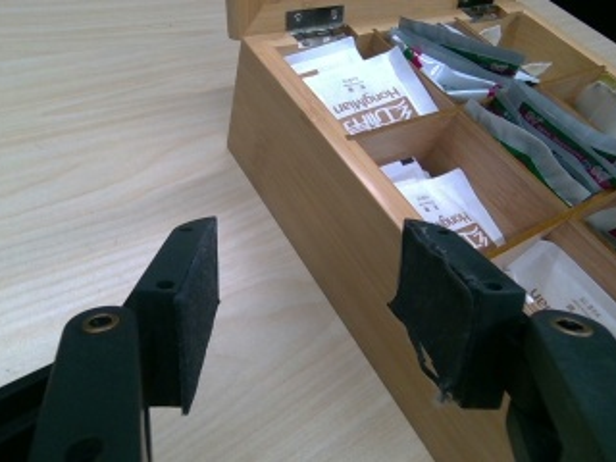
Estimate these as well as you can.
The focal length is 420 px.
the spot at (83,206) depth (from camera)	8.3 in
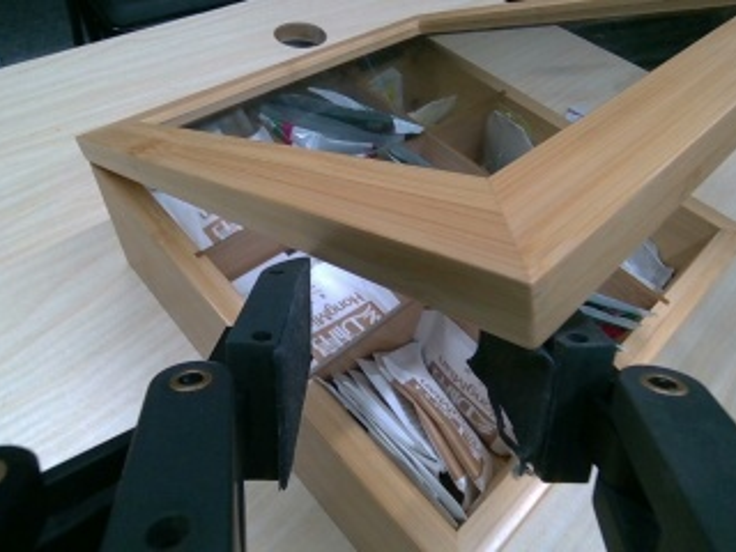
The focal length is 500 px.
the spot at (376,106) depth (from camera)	11.5 in
